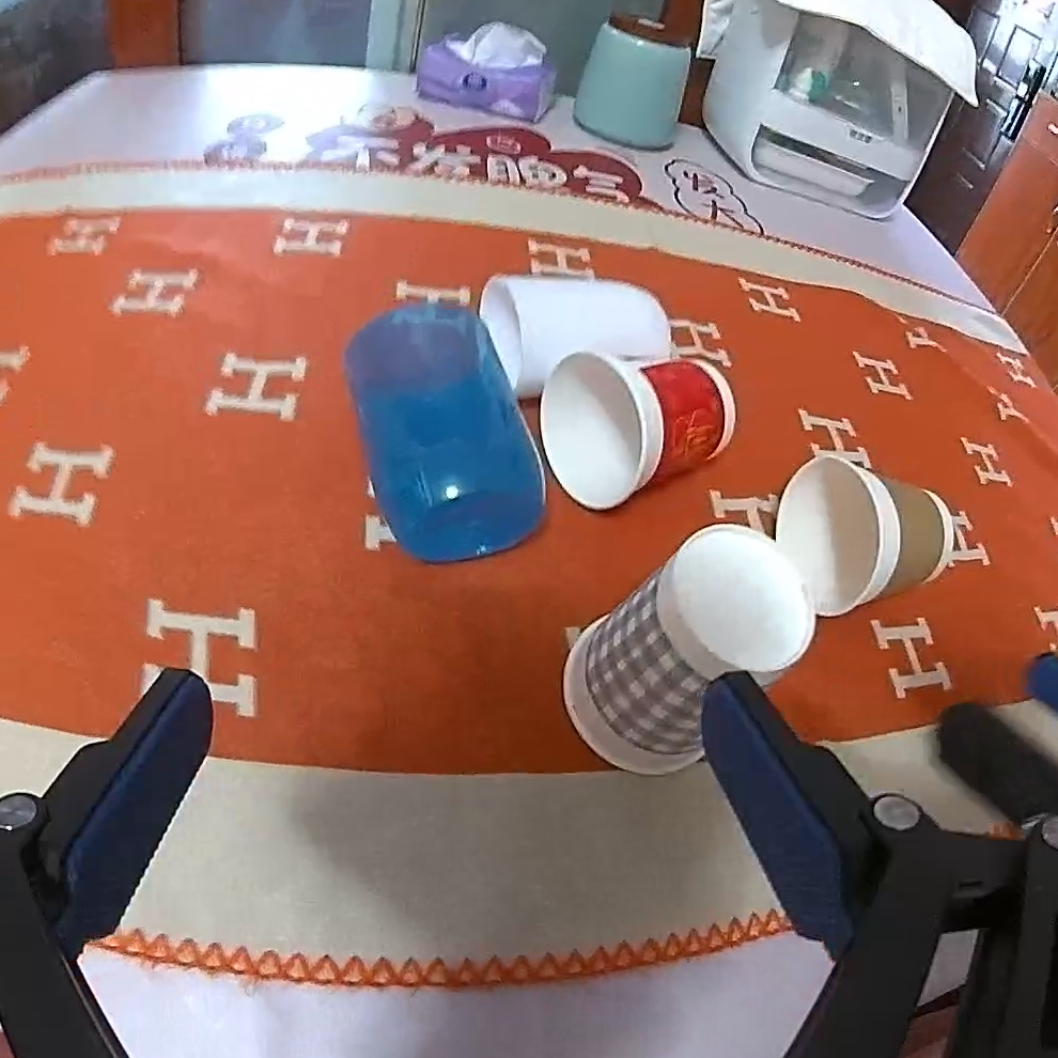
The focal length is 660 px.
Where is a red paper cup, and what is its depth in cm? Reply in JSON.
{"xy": [622, 429], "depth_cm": 29.1}
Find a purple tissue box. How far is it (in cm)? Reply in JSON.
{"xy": [520, 91], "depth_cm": 60.1}
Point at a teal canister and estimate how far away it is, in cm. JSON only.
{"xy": [639, 66], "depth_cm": 55.4}
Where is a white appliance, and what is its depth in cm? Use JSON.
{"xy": [841, 66], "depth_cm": 52.3}
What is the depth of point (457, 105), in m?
0.627
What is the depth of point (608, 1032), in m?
0.173
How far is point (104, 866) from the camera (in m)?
0.070
